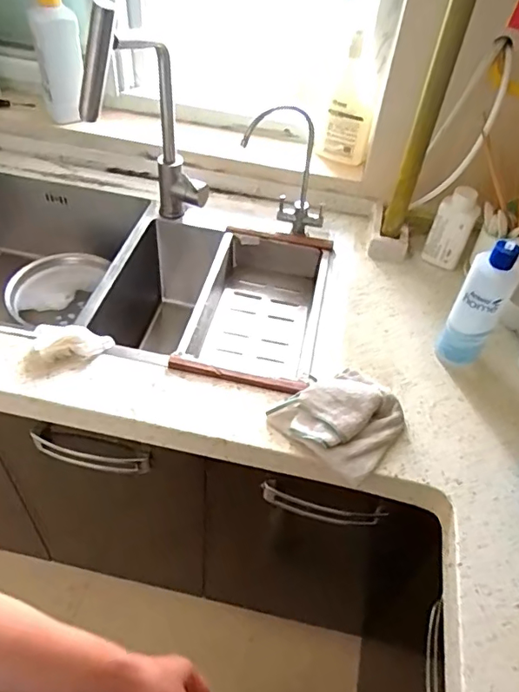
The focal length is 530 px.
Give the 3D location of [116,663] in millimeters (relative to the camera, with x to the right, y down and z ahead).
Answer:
(-122, 272, 467)

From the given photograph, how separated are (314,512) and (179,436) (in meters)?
0.23

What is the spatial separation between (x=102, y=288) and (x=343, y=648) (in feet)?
3.11

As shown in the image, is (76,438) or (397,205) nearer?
(76,438)

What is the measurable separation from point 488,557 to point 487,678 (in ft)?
0.41

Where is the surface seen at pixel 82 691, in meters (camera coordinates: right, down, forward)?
(-0.149, 0.291, 0.460)

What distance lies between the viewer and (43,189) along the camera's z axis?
109.7 centimetres

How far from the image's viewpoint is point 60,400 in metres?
0.72

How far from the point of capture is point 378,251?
975mm

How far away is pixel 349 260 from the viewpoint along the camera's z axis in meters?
0.97

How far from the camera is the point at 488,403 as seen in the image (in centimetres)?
78.2

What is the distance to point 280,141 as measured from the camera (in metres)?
1.11

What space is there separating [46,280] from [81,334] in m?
0.39

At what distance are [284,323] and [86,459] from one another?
394 millimetres

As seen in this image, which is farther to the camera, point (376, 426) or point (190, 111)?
point (190, 111)

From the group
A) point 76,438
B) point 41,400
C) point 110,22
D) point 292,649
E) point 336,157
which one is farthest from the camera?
point 292,649

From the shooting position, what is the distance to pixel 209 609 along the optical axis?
1270mm

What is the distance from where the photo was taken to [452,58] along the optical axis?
2.503 feet

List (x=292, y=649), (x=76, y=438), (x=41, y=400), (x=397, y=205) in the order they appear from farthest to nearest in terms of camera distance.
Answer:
(x=292, y=649) → (x=397, y=205) → (x=76, y=438) → (x=41, y=400)

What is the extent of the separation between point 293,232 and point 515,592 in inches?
26.23

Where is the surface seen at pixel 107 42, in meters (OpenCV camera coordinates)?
(-0.189, -0.377, 0.651)

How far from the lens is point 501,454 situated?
2.353 feet

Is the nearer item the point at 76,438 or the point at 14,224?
the point at 76,438
